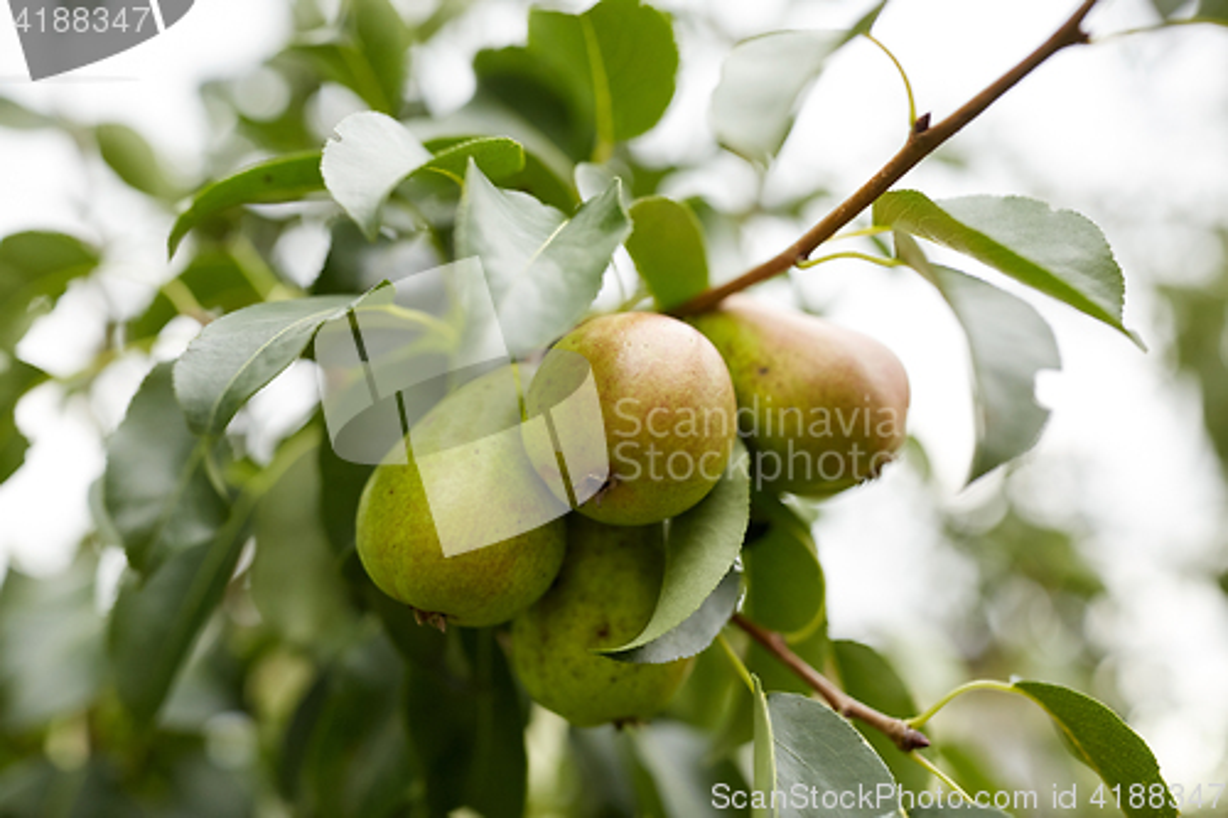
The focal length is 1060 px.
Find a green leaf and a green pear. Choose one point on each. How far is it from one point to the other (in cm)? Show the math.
Green leaf: at (1020, 244), depth ≈ 29.7 cm
Green pear: at (462, 512), depth ≈ 30.0 cm
Difference across the image ≈ 17.3 cm
Depth difference = 30.0 − 29.7 = 0.3 cm
Straight-line distance = √(difference across the image² + depth difference²) = √(17.3² + 0.3²) = 17.3 cm
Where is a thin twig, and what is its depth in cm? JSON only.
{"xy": [833, 691], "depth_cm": 34.4}
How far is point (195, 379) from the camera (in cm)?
27.1
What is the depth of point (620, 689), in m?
0.328
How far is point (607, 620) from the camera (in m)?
0.323
